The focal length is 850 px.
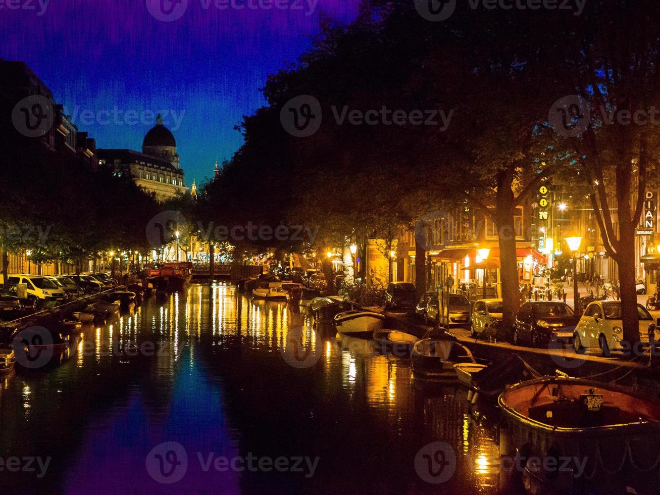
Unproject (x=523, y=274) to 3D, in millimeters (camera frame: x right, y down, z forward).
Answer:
(12709, 1742, 55445)

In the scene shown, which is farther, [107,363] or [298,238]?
[298,238]

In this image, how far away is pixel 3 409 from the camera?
61.3ft

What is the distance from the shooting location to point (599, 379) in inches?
778

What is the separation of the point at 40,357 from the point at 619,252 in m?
18.9

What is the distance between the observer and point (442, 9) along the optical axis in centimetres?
2872

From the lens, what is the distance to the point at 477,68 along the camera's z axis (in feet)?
84.8

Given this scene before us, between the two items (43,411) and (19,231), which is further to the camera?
(19,231)

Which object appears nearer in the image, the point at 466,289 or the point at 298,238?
the point at 466,289

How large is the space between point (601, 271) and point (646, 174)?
5504 cm

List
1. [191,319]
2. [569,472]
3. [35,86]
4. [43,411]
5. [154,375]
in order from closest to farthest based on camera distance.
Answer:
1. [569,472]
2. [43,411]
3. [154,375]
4. [191,319]
5. [35,86]

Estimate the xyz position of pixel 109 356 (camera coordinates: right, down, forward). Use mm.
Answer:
(-7514, 3731, 28896)

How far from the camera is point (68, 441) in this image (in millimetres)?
15737

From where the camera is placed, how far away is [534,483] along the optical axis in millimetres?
13345

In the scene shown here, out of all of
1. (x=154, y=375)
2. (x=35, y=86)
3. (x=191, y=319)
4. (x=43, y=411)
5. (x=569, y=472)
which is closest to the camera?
(x=569, y=472)

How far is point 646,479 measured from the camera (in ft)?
42.4

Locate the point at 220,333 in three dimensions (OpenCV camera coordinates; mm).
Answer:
(-4851, 3830, 37628)

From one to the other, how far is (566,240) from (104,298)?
3620 cm

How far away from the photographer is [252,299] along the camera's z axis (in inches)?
2662

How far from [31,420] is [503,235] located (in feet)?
59.6

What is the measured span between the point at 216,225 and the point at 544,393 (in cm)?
5773

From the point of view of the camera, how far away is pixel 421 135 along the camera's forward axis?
30.6 m

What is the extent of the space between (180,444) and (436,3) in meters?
19.2
